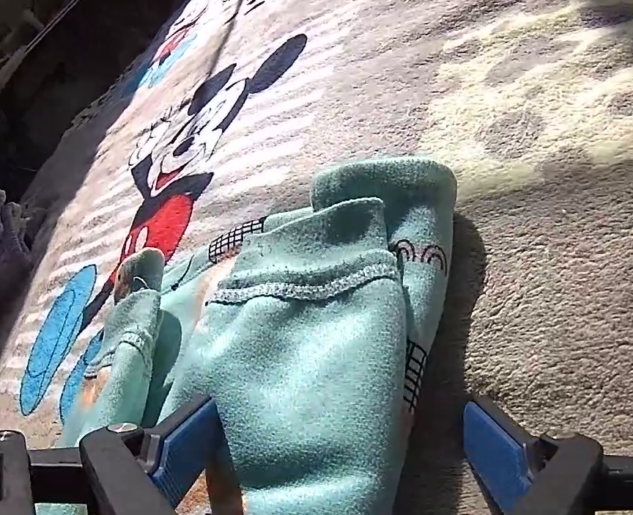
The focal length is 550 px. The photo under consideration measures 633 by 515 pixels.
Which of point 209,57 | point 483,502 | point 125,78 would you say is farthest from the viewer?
point 125,78

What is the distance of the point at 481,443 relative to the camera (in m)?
0.111

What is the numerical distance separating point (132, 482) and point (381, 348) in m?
0.084

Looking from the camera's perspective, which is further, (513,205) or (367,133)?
(367,133)

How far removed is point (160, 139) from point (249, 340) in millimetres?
398

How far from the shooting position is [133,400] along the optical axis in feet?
0.584

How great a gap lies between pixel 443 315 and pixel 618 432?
7.1 centimetres

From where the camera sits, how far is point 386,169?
0.566 ft

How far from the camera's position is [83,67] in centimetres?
164.8

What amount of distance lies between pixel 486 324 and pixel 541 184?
5.6cm

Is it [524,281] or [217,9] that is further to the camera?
[217,9]

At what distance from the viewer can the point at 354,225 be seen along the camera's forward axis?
6.71 inches

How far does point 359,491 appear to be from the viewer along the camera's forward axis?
0.406 ft

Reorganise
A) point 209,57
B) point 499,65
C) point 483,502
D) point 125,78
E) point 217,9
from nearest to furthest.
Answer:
point 483,502, point 499,65, point 209,57, point 217,9, point 125,78

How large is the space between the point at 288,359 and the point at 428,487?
53 mm

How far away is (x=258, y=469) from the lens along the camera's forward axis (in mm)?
130

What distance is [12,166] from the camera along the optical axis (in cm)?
134.4

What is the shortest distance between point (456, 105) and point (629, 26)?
8.9 cm

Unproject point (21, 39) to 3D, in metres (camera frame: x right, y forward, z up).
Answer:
(-1.050, 1.626, 0.774)

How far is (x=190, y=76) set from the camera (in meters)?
0.583

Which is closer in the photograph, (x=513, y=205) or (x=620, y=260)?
(x=620, y=260)

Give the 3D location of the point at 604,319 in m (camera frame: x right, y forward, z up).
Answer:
(0.079, 0.135, -0.017)

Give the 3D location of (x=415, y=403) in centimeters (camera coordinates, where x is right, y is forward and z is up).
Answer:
(2.7, 14.4, -4.0)
